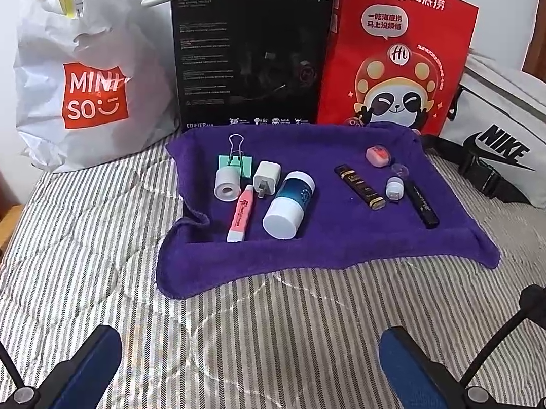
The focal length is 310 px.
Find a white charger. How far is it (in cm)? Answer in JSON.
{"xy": [265, 181], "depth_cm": 34.9}
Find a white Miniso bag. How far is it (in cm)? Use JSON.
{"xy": [93, 87], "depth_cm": 30.0}
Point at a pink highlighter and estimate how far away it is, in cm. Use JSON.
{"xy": [245, 200], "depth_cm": 34.0}
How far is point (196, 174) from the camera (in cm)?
35.2
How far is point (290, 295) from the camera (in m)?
0.29
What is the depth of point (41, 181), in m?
0.39
